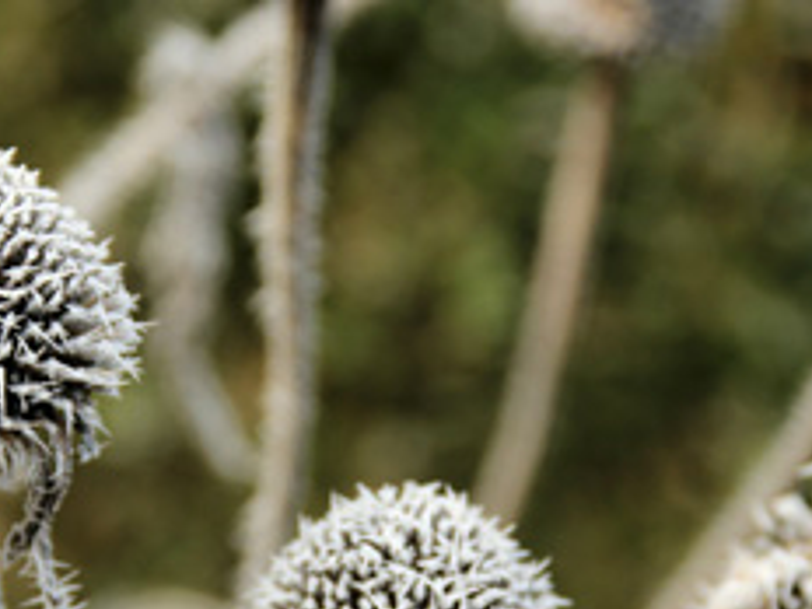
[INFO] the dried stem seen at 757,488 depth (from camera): 13 in
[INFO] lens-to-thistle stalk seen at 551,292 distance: 15 in
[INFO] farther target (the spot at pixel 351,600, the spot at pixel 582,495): the spot at pixel 582,495
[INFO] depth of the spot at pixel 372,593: 10 in
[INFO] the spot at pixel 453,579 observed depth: 10 in
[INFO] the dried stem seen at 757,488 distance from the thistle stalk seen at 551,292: 2 in
